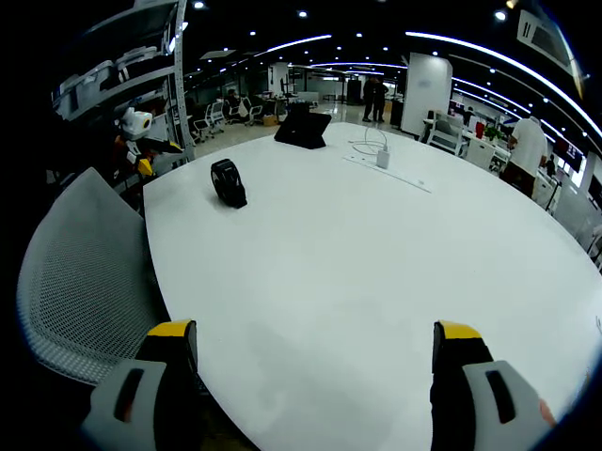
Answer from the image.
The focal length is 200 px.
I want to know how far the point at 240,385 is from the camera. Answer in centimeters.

The distance from the camera to the point at 240,385 is 14.9cm.

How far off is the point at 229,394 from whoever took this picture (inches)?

The point at 229,394 sits 5.5in from the camera.

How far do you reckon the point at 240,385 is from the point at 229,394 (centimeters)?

The point at 229,394 lies at a distance from the point at 240,385 of about 1.7cm.

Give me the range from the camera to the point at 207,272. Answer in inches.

The camera sees the point at 207,272 at a depth of 10.3in.

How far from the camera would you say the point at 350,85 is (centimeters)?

The point at 350,85 sits 524.8cm from the camera.

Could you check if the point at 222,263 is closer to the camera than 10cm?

No.

